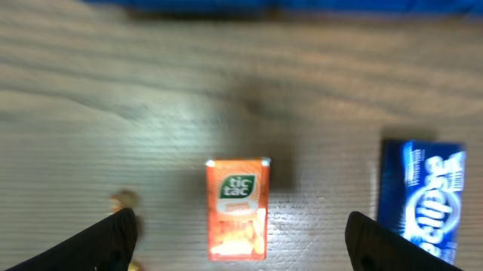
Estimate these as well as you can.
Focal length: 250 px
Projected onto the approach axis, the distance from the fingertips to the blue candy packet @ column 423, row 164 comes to 2.3 in.
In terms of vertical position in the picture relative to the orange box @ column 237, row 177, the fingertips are further down.
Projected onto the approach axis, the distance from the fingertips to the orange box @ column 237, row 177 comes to 1.9 in.
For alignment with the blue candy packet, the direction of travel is right.
